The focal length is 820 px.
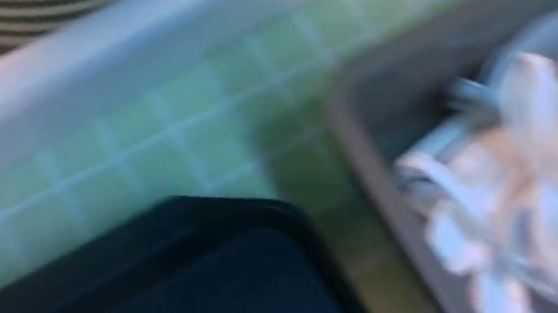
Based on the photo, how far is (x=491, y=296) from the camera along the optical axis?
1.519ft

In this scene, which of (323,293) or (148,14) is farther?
(323,293)

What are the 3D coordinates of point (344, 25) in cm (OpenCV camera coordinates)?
(4.7, -9.3, 58.7)

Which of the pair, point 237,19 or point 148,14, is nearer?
point 148,14

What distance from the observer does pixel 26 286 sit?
46.6cm

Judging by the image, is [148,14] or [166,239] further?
[166,239]

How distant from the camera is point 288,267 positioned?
0.516 meters

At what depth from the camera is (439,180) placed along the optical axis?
480 millimetres

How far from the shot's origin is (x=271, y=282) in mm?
511

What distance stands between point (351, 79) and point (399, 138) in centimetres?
10.1

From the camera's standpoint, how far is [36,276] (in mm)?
470

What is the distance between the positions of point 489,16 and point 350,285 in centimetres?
18.5

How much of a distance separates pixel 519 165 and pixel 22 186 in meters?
0.305

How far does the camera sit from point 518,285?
18.94 inches

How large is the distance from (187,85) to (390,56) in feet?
0.484

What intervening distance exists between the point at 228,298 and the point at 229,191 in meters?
0.070

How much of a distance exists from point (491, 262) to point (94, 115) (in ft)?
0.846

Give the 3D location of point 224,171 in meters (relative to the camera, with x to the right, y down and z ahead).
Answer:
(-0.035, 0.009, 0.535)

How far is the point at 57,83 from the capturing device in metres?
0.387

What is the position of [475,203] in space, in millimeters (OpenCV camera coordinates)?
(116, 28, 484)

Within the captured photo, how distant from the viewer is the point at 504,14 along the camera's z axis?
50.6cm
